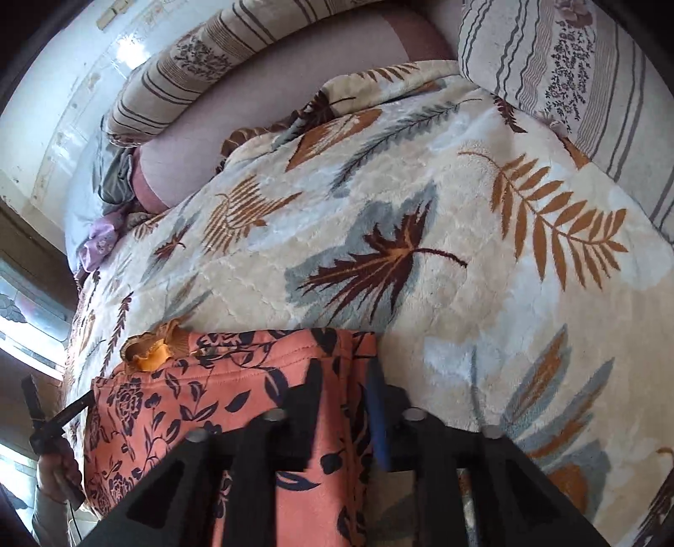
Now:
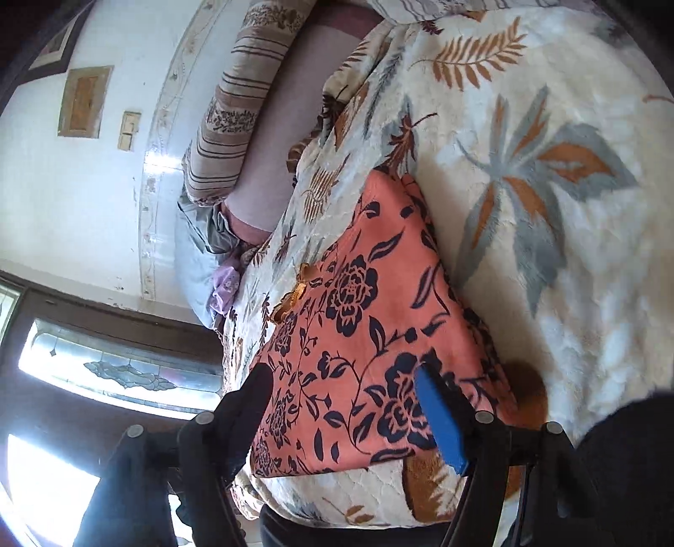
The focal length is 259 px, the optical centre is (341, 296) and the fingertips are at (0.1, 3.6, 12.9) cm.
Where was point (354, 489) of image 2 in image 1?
out of view
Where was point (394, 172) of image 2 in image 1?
[349, 301]
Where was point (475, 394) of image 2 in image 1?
out of view
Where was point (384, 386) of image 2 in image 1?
out of view
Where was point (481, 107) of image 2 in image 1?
[530, 317]
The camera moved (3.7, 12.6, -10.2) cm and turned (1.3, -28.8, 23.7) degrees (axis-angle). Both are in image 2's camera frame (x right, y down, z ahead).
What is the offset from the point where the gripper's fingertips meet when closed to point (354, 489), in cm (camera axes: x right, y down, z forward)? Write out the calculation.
Match in image 1: out of view, so can't triangulate
Depth by eye ≈ 20.7 cm
Right of the camera ≈ 1.2 cm
Down from the camera ≈ 19.4 cm
Offset = (right, down, depth) - fingertips = (1.2, 19.4, 20.7) - (0.1, 3.6, 12.9) = (1.1, 15.8, 7.8) cm
Is that point where the fingertips would close? no
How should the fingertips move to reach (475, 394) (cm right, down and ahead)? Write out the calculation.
Match in image 1: out of view, so can't triangulate
Depth by eye ≈ 11.2 cm
Right of the camera ≈ 6.8 cm
Down from the camera ≈ 5.0 cm
Offset = (right, down, depth) - fingertips = (6.8, 5.0, 11.2) - (0.1, 3.6, 12.9) = (6.7, 1.4, -1.7) cm
Is that point where the fingertips would close? no
